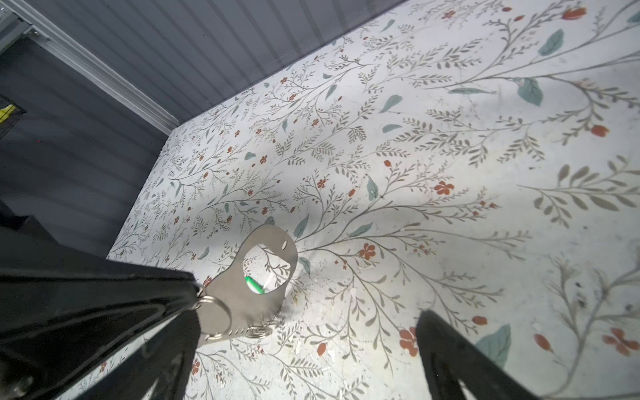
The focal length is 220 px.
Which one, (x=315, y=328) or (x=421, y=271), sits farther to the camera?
(x=315, y=328)

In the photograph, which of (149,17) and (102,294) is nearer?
(102,294)

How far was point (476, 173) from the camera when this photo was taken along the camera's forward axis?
0.20m

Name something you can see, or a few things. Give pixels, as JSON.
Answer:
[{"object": "keyring", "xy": [242, 298]}]

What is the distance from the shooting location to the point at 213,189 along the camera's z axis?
1.453 ft

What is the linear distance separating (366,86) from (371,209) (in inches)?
7.40

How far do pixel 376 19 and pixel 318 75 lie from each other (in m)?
0.13

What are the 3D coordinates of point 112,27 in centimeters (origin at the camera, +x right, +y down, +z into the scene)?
(-47.4, -37.8, 54.2)

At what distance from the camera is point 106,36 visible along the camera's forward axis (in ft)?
1.85

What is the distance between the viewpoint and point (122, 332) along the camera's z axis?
10.1cm

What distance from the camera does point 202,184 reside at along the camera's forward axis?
47.6cm

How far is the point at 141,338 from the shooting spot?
35.5cm

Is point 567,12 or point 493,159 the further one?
point 567,12

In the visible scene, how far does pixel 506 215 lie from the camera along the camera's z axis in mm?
176

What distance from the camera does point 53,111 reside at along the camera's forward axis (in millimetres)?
576

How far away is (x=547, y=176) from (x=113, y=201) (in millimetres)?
898

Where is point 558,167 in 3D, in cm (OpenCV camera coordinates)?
(19.2, -2.0, 17.2)

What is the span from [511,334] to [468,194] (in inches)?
3.94
